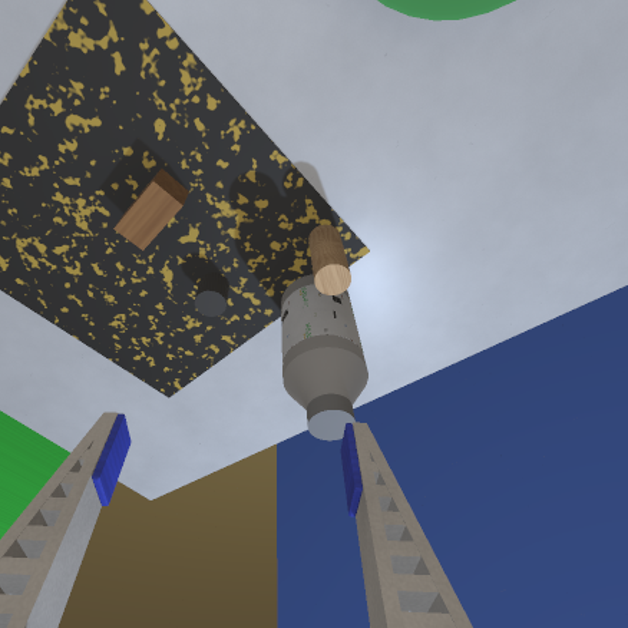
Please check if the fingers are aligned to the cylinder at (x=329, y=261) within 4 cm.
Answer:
no
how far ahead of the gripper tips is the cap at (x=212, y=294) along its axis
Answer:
approximately 19.8 cm
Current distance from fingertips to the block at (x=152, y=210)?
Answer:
approximately 21.2 cm
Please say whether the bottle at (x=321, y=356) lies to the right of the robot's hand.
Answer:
yes
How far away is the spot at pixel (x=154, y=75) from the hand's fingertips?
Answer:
approximately 24.2 cm
